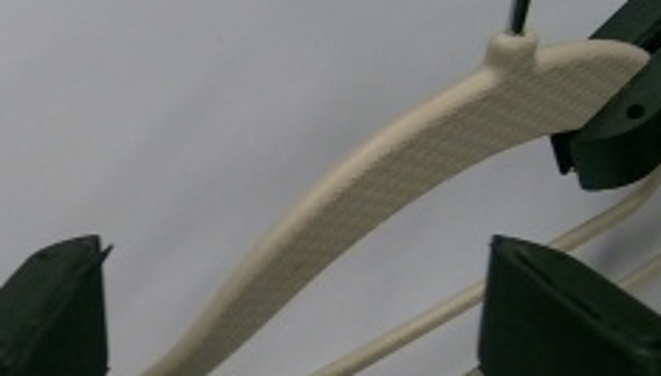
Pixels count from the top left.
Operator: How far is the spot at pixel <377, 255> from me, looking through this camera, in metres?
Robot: Roughly 0.267 metres from the viewpoint.
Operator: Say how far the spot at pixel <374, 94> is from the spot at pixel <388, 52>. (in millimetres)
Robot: Best guess: 38 millimetres.
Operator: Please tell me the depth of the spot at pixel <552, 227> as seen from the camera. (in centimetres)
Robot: Roughly 28.7 centimetres from the viewpoint.
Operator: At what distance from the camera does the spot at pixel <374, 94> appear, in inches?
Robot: Estimated at 13.2 inches.
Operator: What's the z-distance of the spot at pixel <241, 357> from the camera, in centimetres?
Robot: Somewhere near 22.8 centimetres.
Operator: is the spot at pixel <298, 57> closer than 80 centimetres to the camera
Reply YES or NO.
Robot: YES
